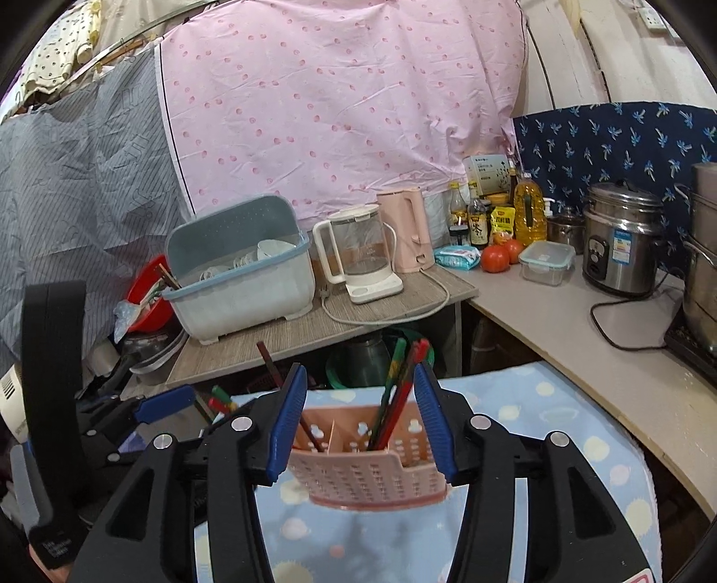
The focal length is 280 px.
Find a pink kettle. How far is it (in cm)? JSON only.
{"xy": [402, 209], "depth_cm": 72.1}
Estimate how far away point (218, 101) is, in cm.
60.9
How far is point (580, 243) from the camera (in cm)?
68.6
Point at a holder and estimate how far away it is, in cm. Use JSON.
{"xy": [347, 476], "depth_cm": 25.0}
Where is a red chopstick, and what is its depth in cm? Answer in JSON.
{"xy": [397, 406], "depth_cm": 24.6}
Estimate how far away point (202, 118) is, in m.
0.618
